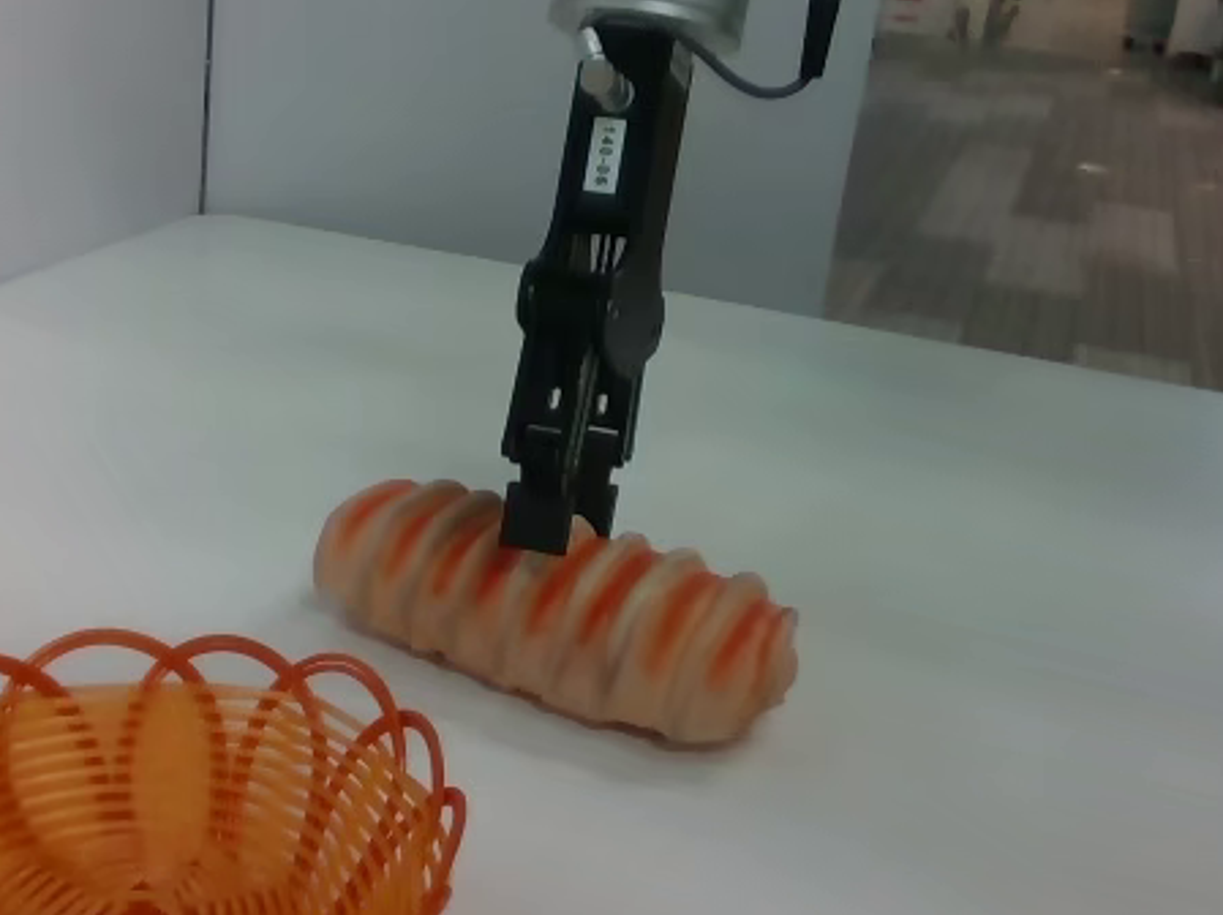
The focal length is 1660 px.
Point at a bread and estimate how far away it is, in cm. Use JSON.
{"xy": [625, 633], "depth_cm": 42.9}
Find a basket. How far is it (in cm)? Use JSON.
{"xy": [167, 856], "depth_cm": 35.4}
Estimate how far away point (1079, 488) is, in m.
0.645
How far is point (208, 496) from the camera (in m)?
0.558
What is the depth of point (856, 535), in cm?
57.9
